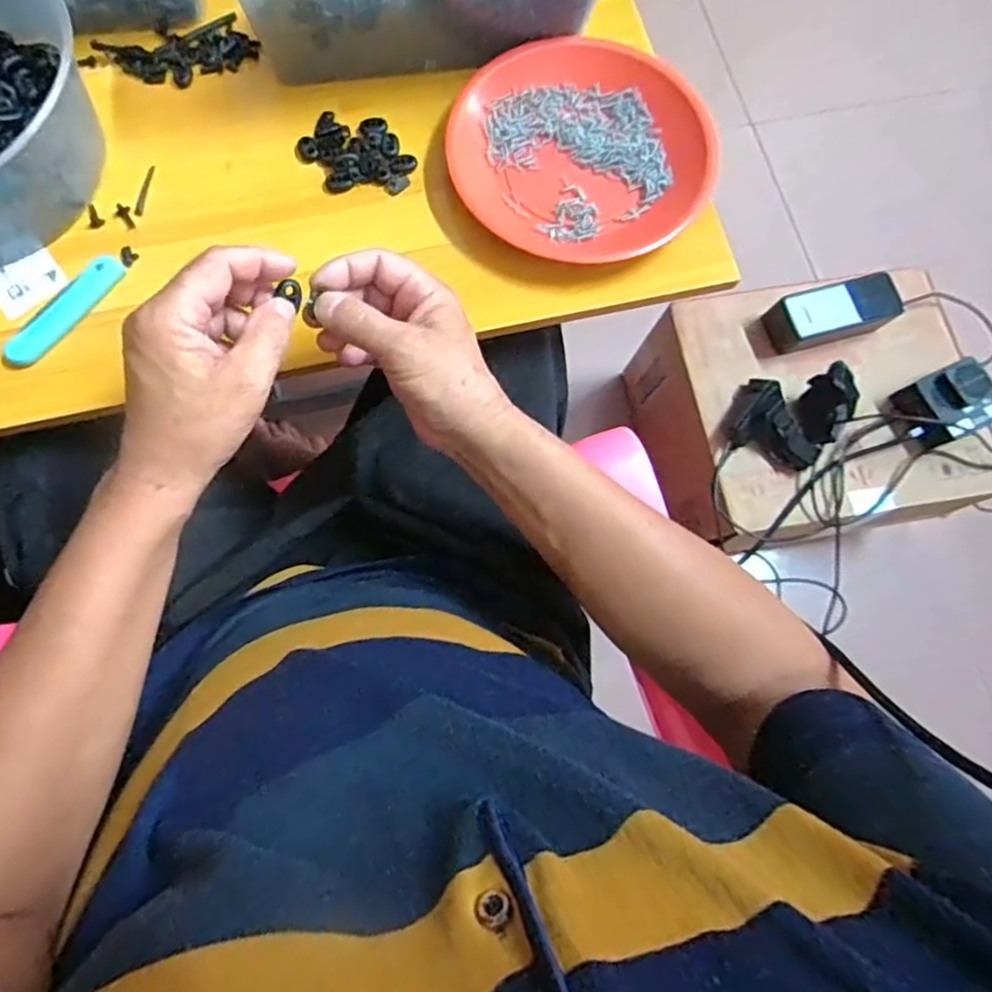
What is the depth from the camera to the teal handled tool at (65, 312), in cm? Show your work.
Edge pixels: (7, 367), (122, 259)
Actual span parallel to the image plane ~ 11.3 cm
Apparent span = sqrt((122 - 7)**2 + (367 - 259)**2) = 158 px
Focal length ~ 660 px
Depth = focal length * actual span / apparent span = 660 * 11.3 / 158 = 47.2 cm
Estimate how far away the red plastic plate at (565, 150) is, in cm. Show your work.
Edge pixels: (443, 150), (718, 150)
Actual span parallel to the image plane ~ 20.8 cm
Apparent span = 718 - 443 = 275 px
Depth = focal length * actual span / apparent span = 660 * 20.8 / 275 = 49.9 cm
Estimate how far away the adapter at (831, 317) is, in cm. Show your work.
Edge pixels: (763, 330), (899, 294)
Actual span parallel to the image plane ~ 15.7 cm
Apparent span = sqrt((899 - 763)**2 + (330 - 294)**2) = 141 px
Depth = focal length * actual span / apparent span = 660 * 15.7 / 141 = 73.5 cm
